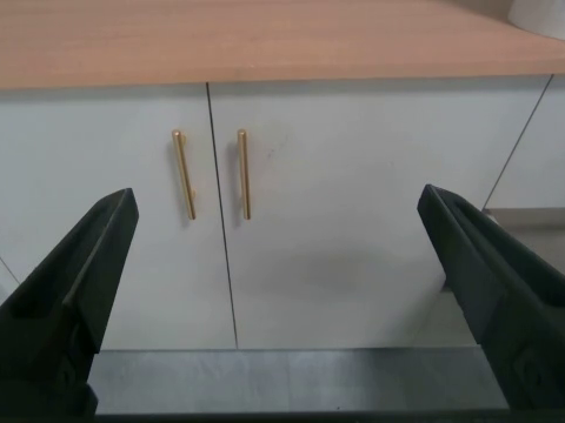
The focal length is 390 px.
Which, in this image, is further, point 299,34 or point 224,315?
point 224,315

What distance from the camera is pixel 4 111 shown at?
0.415 metres

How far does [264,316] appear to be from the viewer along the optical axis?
0.767 m

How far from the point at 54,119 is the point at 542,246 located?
84.5cm

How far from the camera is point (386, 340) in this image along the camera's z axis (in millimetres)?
864

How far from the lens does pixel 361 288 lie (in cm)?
72.0

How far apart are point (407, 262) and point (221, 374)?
1.725ft

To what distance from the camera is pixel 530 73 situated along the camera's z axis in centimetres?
42.9

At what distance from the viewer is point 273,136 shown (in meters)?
0.470

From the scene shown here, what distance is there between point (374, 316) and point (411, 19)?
1.787ft

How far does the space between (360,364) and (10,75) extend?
901 millimetres

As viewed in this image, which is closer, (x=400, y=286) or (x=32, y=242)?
(x=32, y=242)

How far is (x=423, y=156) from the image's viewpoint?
515 millimetres

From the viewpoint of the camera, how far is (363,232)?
613 mm

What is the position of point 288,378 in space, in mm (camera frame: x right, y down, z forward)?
(13, 399, 911)

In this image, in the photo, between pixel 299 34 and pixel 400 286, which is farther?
pixel 400 286

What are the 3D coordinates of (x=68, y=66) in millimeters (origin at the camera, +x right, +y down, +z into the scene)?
(-234, -159, 400)
